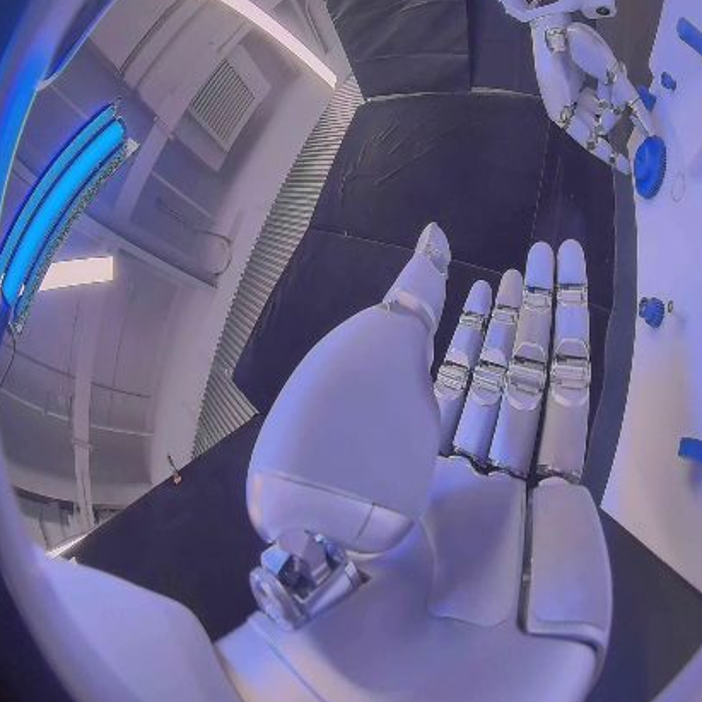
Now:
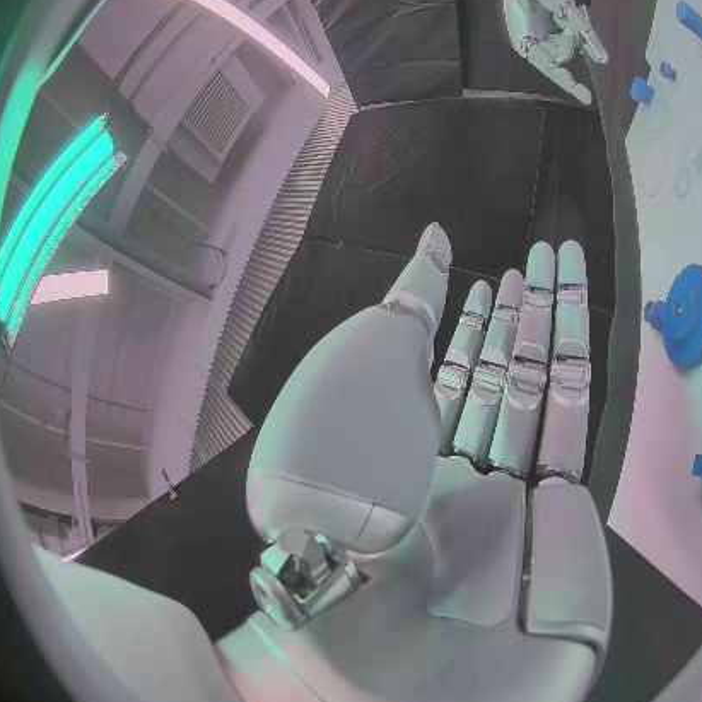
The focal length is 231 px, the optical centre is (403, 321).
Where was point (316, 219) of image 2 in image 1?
[322, 209]
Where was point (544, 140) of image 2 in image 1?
[549, 139]
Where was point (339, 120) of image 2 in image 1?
[345, 111]
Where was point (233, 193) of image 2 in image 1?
[238, 182]
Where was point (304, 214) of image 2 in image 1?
[310, 204]
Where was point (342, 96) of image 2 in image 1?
[348, 88]
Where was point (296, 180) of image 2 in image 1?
[302, 170]
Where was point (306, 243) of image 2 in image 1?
[311, 233]
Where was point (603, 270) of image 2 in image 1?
[605, 270]
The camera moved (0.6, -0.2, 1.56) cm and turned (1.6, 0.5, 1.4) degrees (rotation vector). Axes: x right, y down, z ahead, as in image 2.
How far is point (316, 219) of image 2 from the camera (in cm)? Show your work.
Match in image 1: (322, 209)
Lens distortion: too large to triangulate
Estimated depth: about 104.7 cm
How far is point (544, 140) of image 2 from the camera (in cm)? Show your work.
Match in image 1: (549, 139)
Lens distortion: too large to triangulate
Estimated depth: about 73.8 cm
